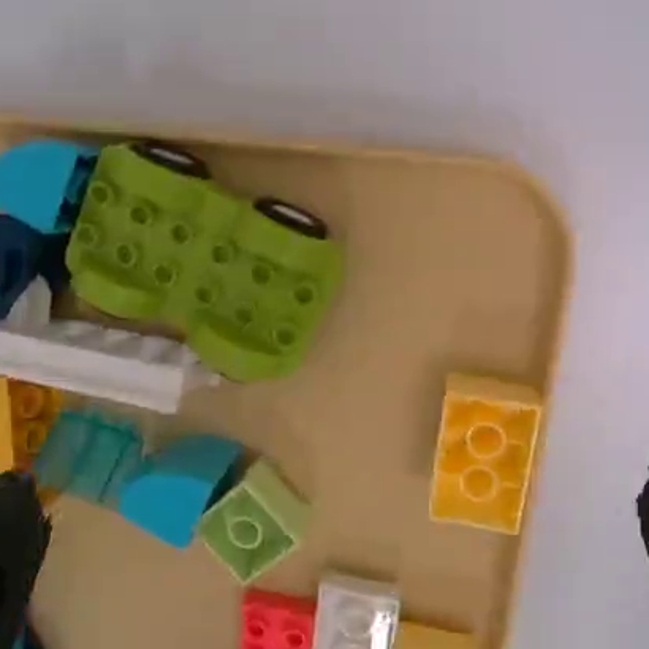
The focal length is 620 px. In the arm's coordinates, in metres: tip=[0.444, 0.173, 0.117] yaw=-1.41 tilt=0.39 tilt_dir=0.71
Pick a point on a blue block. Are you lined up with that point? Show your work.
Blue block: at (192, 470)
Going straight down, the gripper lands at: (422, 322)
Error right in the picture: about -0.084 m
Error up in the picture: about -0.056 m
Picture right, in the arm's axes = (cos(yaw), sin(yaw)) = (cos(-1.41), sin(-1.41)) = (0.160, -0.987)
Picture up, in the arm's axes = (-sin(yaw), cos(yaw)) = (0.987, 0.160)
Move = error right * picture right + error up * picture up = -0.084 * (0.160, -0.987) + (-0.056) * (0.987, 0.160) = (-0.069, 0.074) m
Target = tip + move = (0.444, 0.173) + (-0.069, 0.074) = (0.375, 0.247) m
Length of the move = sqrt((-0.069)^2 + 0.074^2) = 0.101 m
Lined up (within 0.02 m)? 0.101 >= 0.02, so no
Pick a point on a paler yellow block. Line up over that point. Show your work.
Paler yellow block: at (8, 412)
Going straight down, the gripper lands at: (422, 322)
Error right in the picture: about -0.155 m
Error up in the picture: about -0.035 m
Picture right, in the arm's axes = (cos(yaw), sin(yaw)) = (cos(-1.41), sin(-1.41)) = (0.160, -0.987)
Picture up, in the arm's axes = (-sin(yaw), cos(yaw)) = (0.987, 0.160)
Move = error right * picture right + error up * picture up = -0.155 * (0.160, -0.987) + (-0.035) * (0.987, 0.160) = (-0.059, 0.147) m
Target = tip + move = (0.444, 0.173) + (-0.059, 0.147) = (0.385, 0.320) m
Length of the move = sqrt((-0.059)^2 + 0.147^2) = 0.158 m
Lined up already (within 0.02 m)? 0.158 >= 0.02, so no
